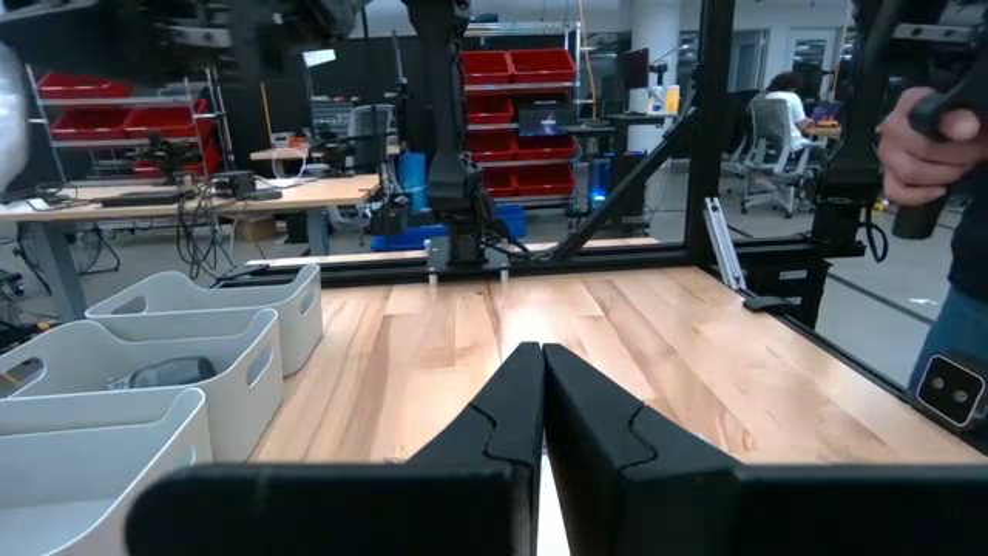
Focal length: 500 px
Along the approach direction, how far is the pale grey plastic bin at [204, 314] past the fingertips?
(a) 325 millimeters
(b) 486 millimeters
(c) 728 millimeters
(a) 325 millimeters
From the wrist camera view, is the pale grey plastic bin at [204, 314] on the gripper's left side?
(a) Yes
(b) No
(a) Yes
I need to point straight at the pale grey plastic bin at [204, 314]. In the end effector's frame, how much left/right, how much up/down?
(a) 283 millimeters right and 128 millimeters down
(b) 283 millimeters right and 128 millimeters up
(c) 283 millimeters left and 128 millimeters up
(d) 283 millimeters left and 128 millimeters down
(d) 283 millimeters left and 128 millimeters down
